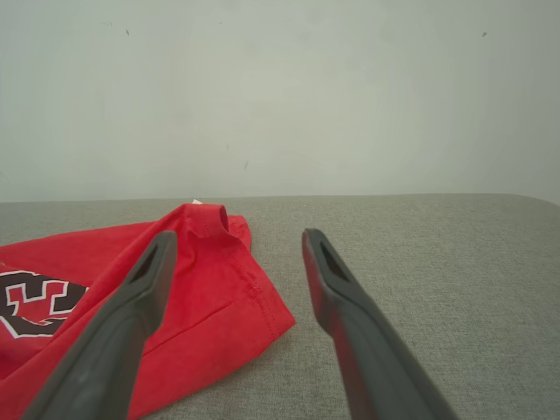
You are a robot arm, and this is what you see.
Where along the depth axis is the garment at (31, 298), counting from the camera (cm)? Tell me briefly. The camera sees the garment at (31, 298) at a depth of 22.6 cm.
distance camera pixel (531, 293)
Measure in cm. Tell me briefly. From the lens, pixel (531, 293) is about 26.2 cm away.
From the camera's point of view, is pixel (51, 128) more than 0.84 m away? No.
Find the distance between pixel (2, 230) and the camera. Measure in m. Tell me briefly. In this image, the depth of pixel (2, 230) is roughly 0.365 m.
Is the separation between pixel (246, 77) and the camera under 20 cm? No.
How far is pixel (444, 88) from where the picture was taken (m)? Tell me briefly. Pixel (444, 88) appears at a camera distance of 0.504 m.
